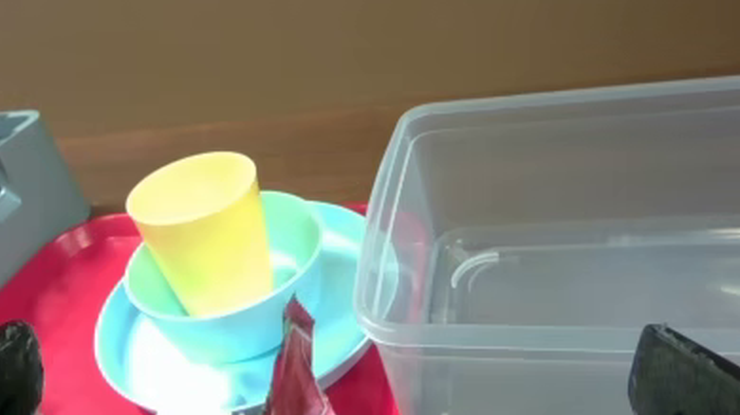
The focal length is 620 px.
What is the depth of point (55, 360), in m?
0.375
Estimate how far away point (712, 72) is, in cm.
56.8
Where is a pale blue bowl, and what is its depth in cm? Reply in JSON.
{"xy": [221, 338], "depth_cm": 31.6}
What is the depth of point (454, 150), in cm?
36.4
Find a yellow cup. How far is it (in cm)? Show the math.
Position in the image: (203, 188)
Edge pixels: (148, 244), (264, 224)
Size in the image = sqrt((264 - 148)^2 + (244 - 224)^2) = 118 px
Real size: about 6.3 cm
Distance from the camera = focal length * real size / size in the image = 620 * 6.3 / 118 = 33.1 cm
